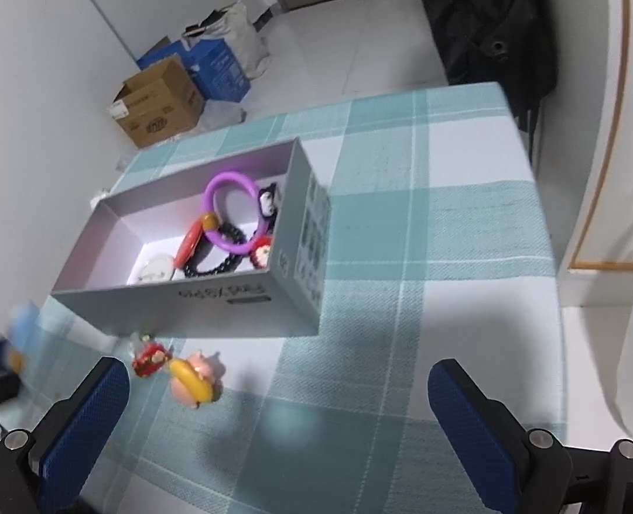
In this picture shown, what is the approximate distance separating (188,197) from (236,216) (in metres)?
0.039

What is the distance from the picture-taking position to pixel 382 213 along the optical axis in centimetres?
23.1

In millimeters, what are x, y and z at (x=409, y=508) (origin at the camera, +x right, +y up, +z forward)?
(43, -108, 124)

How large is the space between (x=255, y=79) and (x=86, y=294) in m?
1.582

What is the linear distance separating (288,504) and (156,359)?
12.5 cm

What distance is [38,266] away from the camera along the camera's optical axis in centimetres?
87.2

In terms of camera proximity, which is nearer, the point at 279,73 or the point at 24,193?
the point at 24,193

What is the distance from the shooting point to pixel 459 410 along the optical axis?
0.279 ft

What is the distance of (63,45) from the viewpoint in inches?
33.27

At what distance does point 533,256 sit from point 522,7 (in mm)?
333

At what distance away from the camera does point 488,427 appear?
7.1 centimetres

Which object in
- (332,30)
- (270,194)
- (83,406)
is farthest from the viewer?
(332,30)

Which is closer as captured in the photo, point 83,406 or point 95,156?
point 83,406

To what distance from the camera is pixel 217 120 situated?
116.4cm

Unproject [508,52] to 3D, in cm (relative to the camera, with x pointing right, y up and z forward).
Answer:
(23.1, 23.5, 33.0)

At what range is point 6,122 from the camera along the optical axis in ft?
2.358

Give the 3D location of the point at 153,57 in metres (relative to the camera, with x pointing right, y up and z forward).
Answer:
(-0.618, 0.787, 1.150)

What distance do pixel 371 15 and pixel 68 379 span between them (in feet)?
6.655

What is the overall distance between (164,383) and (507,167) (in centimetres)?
26.6

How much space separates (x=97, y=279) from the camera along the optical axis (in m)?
0.249

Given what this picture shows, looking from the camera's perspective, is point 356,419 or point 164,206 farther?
point 164,206

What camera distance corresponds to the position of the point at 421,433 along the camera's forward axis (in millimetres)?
145

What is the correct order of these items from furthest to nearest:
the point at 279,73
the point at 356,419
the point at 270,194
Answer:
the point at 279,73
the point at 270,194
the point at 356,419
